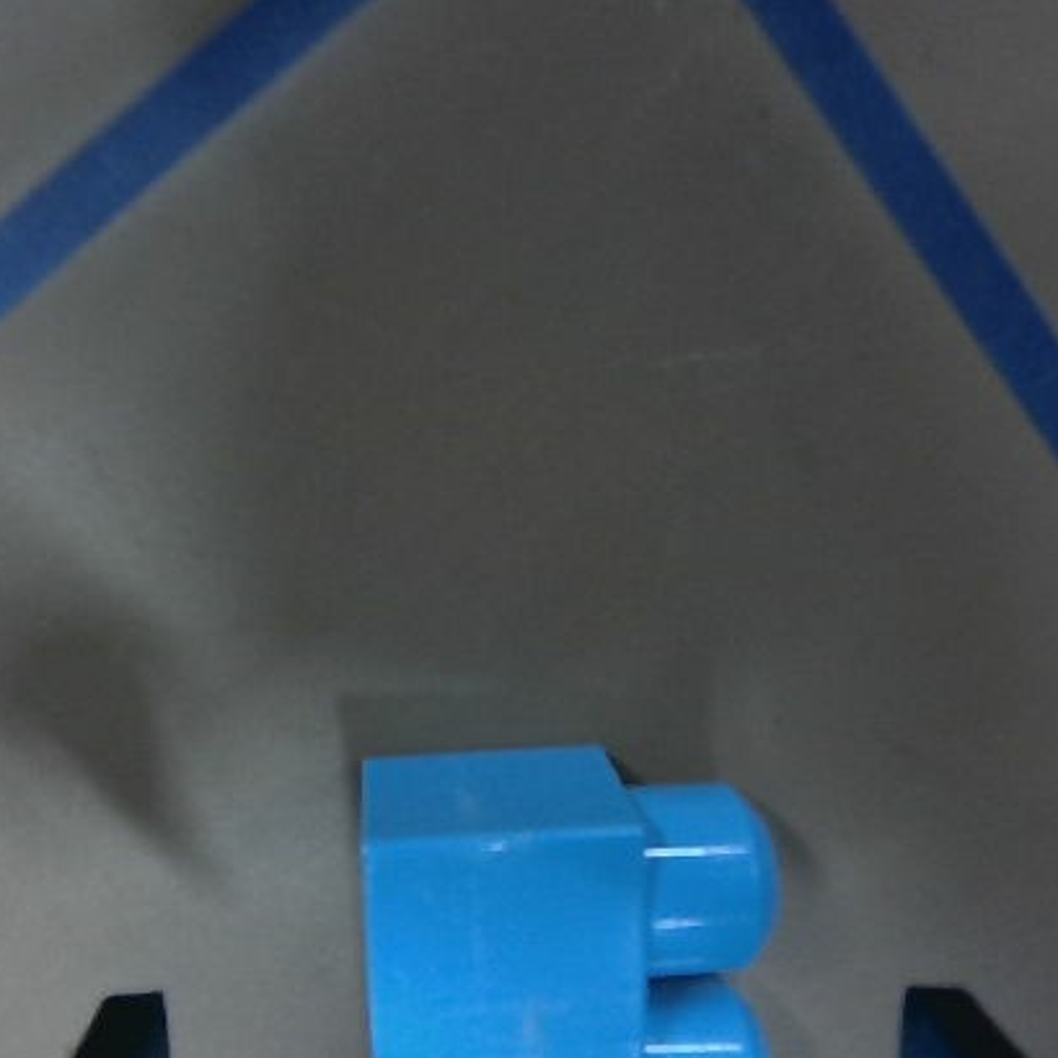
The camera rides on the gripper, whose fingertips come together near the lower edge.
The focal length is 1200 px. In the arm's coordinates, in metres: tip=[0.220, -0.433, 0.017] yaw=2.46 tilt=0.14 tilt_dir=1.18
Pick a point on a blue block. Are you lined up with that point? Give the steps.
Blue block: pixel (562, 911)
Where the gripper would land: (539, 1007)
Offset right in the image ≈ 0.002 m
Offset up in the image ≈ 0.018 m
Image right, in the arm's axes = (cos(yaw), sin(yaw)) = (cos(2.46), sin(2.46)) = (-0.777, 0.630)
Image up, in the arm's axes = (-sin(yaw), cos(yaw)) = (-0.630, -0.777)
Move = offset right × image right + offset up × image up = 0.002 × (-0.777, 0.630) + 0.018 × (-0.630, -0.777) = (-0.013, -0.013) m
Goal = tip + move = (0.220, -0.433) + (-0.013, -0.013) = (0.207, -0.446) m
Distance to move = √((-0.013)² + (-0.013)²) = 0.018 m
Lined up (within 0.02 m)? 0.018 < 0.02, so yes
